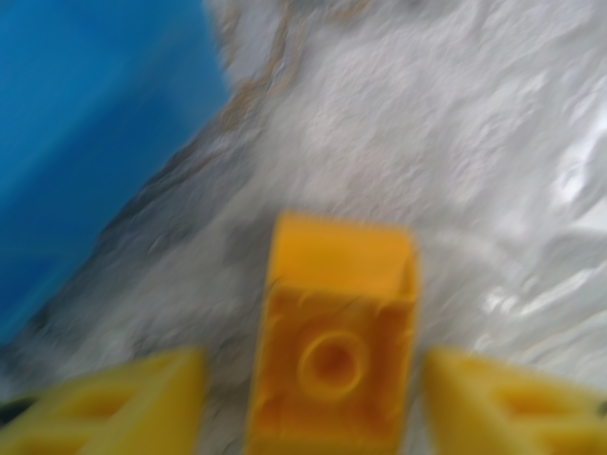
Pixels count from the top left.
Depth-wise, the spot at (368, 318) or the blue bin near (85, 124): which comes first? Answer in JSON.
{"result": "blue bin near (85, 124)"}
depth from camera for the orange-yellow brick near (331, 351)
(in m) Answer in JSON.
{"result_m": 0.086}
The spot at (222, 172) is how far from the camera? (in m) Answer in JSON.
{"result_m": 0.098}
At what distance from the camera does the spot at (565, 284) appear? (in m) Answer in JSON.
{"result_m": 0.104}
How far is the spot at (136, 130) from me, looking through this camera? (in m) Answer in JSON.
{"result_m": 0.054}
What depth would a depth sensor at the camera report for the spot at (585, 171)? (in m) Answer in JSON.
{"result_m": 0.106}
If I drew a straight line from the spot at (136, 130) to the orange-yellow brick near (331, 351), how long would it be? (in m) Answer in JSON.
{"result_m": 0.061}
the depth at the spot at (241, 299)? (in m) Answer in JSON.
{"result_m": 0.097}
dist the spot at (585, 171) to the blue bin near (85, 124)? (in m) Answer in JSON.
{"result_m": 0.123}
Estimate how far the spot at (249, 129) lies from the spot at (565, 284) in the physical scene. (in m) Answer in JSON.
{"result_m": 0.098}
